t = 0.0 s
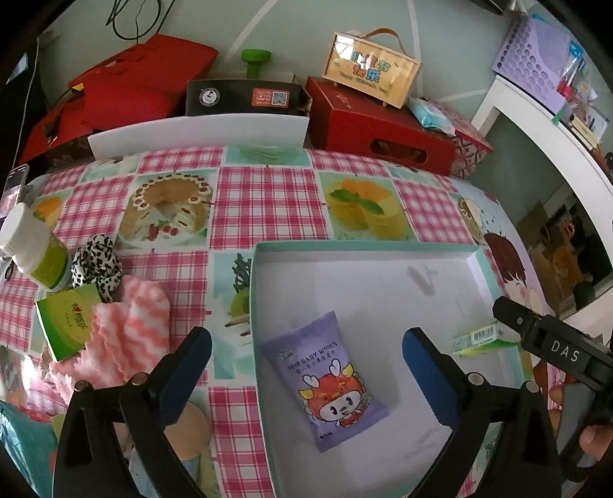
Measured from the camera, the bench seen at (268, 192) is 26.3cm away.
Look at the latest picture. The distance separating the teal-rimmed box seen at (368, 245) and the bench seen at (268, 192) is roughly 13.0cm.
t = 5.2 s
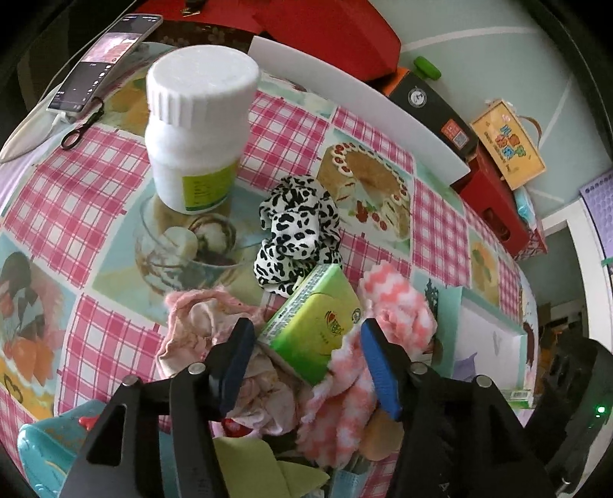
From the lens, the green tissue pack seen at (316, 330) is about 12.2cm away.
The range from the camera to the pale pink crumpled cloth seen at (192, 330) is 10.4cm.
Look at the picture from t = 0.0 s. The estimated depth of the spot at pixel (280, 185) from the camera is 27.1cm.
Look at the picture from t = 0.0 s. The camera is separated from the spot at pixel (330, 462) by 13.5cm.
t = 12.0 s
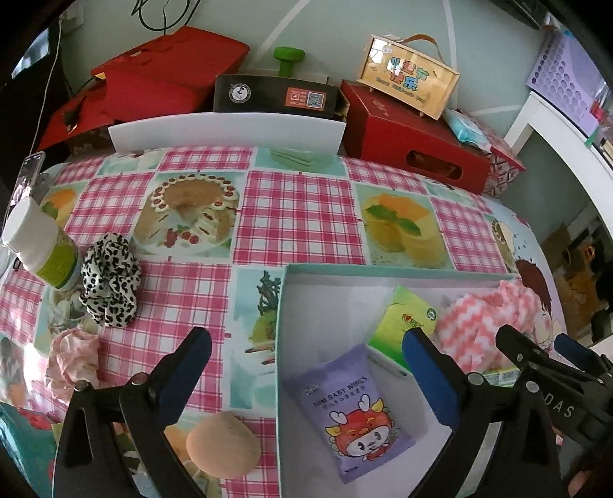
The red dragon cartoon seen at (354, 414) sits 13.4cm from the camera.
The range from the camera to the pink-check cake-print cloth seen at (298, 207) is 24.1cm.
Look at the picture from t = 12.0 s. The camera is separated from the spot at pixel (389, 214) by 25.8cm.
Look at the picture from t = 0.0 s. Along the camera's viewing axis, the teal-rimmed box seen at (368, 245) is 22.0cm out.
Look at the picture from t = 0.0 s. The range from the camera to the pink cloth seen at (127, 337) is 12.5cm.
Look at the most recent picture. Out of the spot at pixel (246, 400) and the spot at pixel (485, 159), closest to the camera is the spot at pixel (246, 400).
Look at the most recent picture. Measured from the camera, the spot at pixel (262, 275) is 19.7cm away.
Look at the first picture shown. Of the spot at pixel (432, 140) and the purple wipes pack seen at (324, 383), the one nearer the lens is the purple wipes pack seen at (324, 383).
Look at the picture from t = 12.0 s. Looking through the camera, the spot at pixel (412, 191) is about 28.8cm away.
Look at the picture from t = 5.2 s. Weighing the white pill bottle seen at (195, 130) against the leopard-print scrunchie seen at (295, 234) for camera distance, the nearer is the white pill bottle.
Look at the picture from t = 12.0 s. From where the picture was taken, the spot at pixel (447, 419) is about 5.8cm away.
